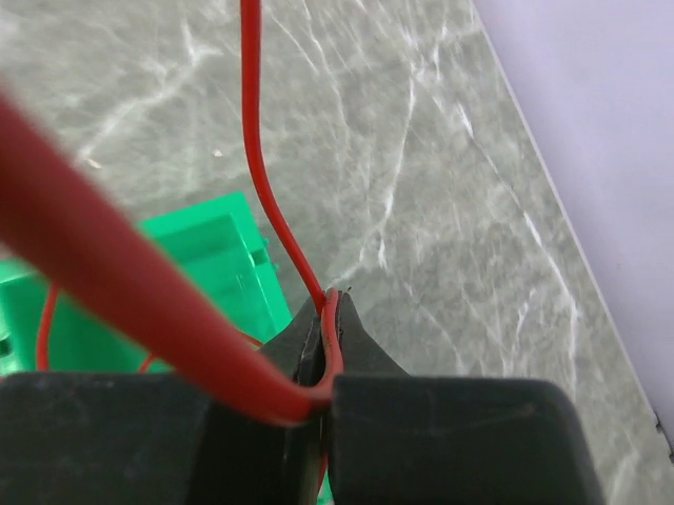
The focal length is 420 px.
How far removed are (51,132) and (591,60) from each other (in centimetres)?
40.4

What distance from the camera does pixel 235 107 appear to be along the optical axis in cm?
29.6

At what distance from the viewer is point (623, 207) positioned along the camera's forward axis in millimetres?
356

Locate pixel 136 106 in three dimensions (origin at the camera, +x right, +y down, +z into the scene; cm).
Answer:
(-14.0, -9.7, 27.6)

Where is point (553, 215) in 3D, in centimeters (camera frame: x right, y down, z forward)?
(18.6, -3.2, 36.7)

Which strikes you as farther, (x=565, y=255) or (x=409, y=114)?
(x=565, y=255)

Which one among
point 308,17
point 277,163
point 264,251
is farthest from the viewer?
point 308,17

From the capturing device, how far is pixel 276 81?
0.309 meters

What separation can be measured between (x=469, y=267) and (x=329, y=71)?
19.1cm

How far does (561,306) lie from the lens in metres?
0.353

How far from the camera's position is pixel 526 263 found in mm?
349

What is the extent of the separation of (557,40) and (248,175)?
0.291 m

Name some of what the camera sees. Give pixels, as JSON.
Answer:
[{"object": "red wire", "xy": [263, 200]}]

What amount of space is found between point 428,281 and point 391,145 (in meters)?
0.111

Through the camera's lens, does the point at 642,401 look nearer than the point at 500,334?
No

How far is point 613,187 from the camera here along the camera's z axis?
1.176ft

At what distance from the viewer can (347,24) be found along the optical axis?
1.099 ft

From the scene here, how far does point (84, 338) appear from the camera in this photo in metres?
0.242
